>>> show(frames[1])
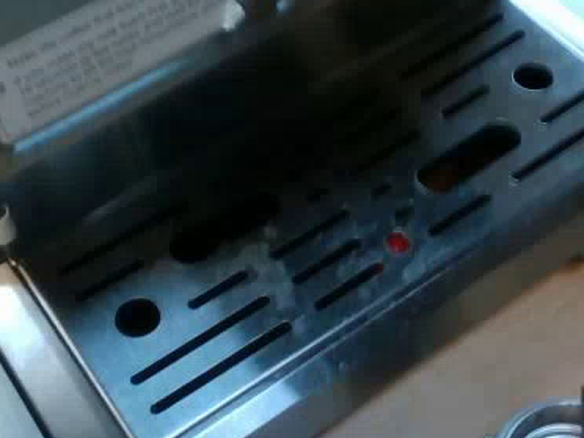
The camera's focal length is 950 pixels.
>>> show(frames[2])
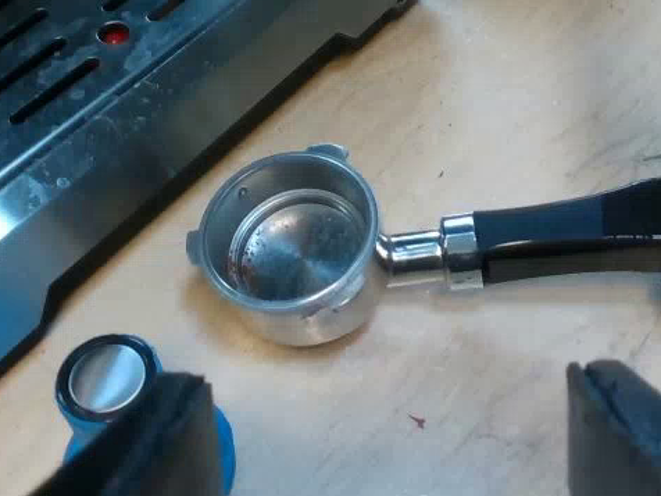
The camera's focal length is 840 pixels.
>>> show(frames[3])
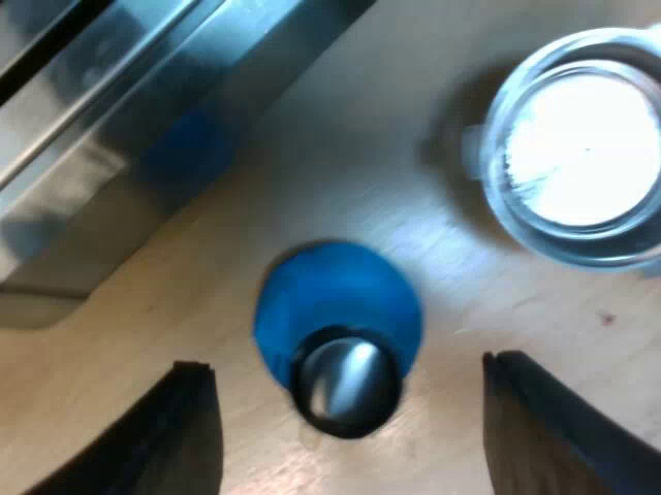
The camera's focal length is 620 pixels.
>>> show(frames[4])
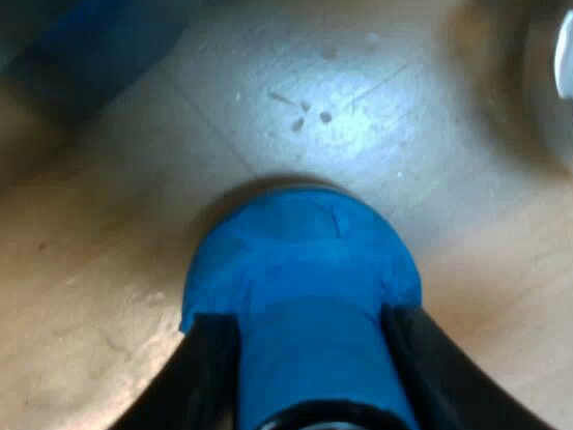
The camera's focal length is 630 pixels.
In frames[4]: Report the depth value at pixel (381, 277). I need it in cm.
12.5

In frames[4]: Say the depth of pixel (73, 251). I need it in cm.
14.3

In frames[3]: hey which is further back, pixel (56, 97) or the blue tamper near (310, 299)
blue tamper near (310, 299)

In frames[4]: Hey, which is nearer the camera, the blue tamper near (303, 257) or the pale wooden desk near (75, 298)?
blue tamper

